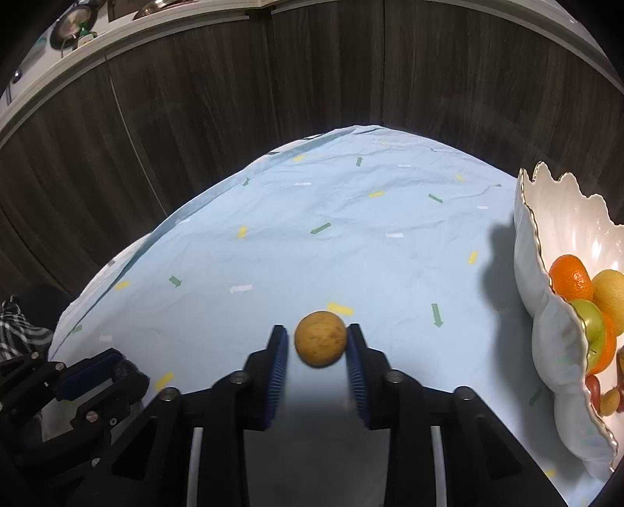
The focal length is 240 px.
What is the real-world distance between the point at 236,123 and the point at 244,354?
2.261ft

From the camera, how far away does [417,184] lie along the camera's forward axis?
208 millimetres

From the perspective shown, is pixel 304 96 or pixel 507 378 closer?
pixel 507 378

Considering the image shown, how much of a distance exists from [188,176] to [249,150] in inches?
8.53

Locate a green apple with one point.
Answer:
[590,323]

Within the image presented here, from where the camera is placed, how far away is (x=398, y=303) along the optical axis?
5.37 inches

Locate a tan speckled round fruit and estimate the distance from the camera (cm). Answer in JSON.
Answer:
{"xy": [320, 343], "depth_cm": 10.5}

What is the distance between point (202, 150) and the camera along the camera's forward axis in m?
0.56

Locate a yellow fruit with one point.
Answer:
[610,288]

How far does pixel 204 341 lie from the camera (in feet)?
0.41

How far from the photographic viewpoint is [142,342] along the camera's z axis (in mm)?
123

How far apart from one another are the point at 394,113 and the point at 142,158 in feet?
1.99

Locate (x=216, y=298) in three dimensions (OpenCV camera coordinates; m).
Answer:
(-0.062, 0.019, 0.142)

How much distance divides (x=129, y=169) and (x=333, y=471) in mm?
673

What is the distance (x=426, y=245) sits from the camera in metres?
0.16

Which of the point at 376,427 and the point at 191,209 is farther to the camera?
the point at 191,209

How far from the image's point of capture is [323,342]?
0.10 metres

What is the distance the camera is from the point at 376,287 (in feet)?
0.47

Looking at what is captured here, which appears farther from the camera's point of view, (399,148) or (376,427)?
(399,148)

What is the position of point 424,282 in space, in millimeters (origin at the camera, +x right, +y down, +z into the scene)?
(70, 9, 144)

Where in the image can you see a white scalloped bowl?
[546, 323]
